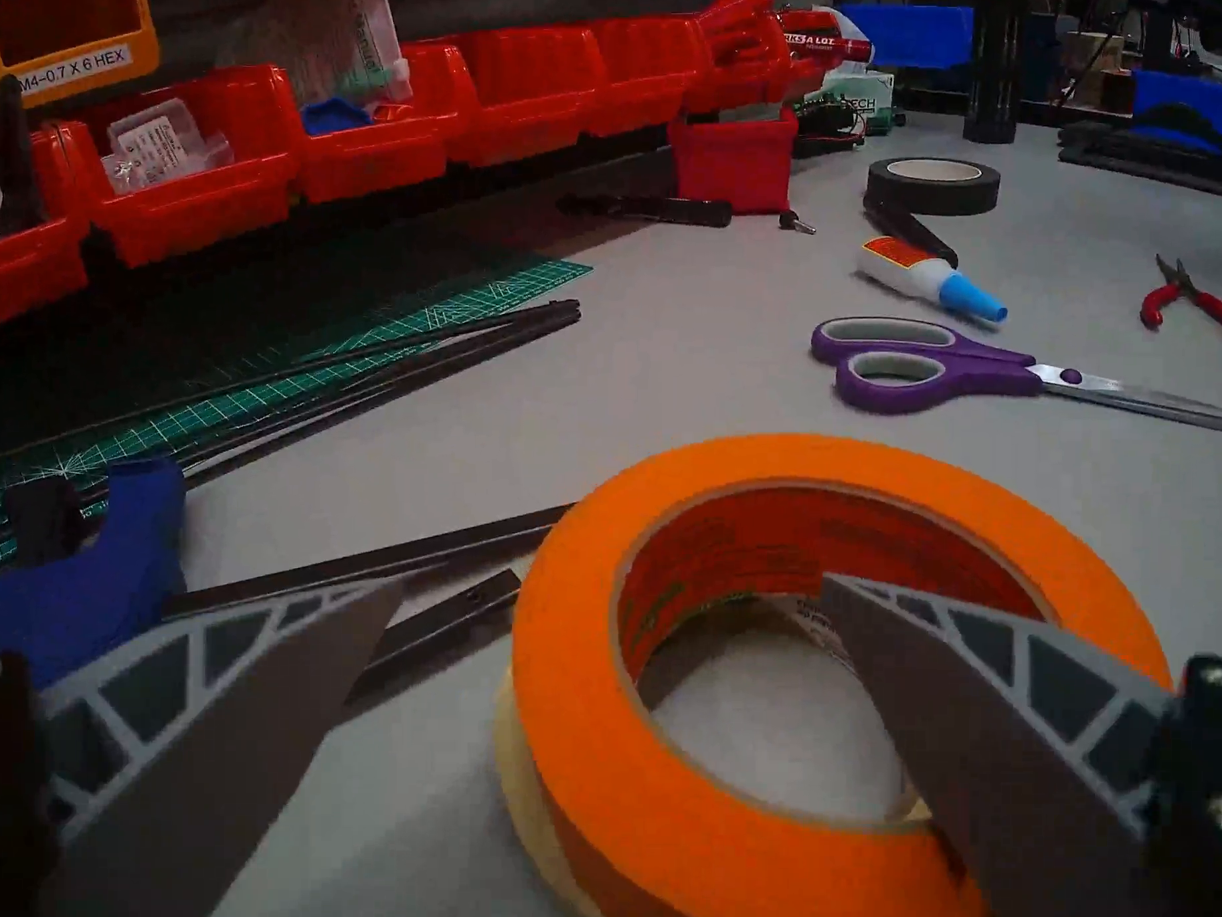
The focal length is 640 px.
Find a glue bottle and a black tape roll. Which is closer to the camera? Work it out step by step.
Glue bottle: pixel (911, 270), depth ≈ 36.5 cm
Black tape roll: pixel (905, 184), depth ≈ 51.0 cm
Comparison: 36.5 < 51.0
Closer to the camera: glue bottle
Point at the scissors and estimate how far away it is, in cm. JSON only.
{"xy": [935, 367], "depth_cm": 28.5}
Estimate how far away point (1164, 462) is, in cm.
23.0
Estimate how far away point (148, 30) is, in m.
0.31
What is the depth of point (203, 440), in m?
0.30
